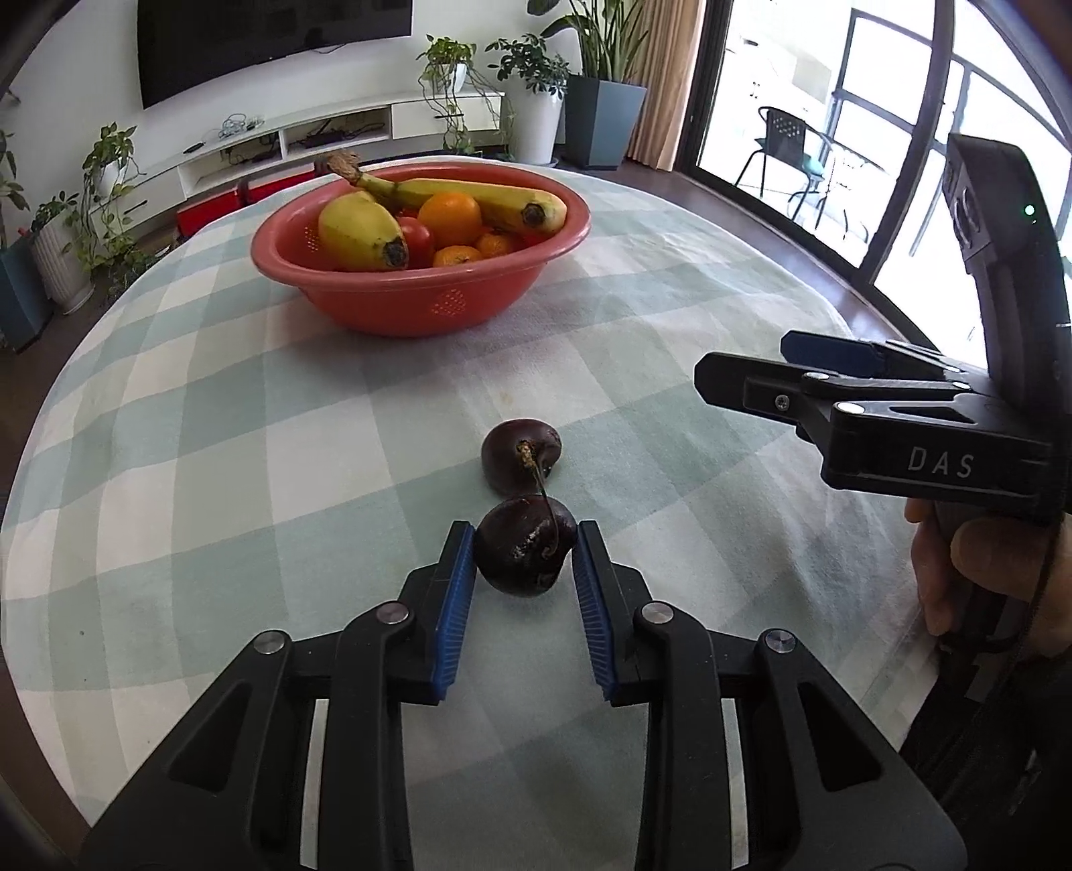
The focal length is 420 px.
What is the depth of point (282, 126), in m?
1.165
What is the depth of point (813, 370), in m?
0.104
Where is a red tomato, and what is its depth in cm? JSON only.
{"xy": [419, 237], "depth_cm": 19.6}
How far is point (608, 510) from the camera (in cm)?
15.8
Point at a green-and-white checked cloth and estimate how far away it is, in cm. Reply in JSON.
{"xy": [232, 463], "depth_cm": 15.3}
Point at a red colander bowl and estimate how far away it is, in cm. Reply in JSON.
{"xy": [452, 297], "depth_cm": 17.7}
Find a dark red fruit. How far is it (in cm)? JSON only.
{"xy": [522, 543], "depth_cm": 10.8}
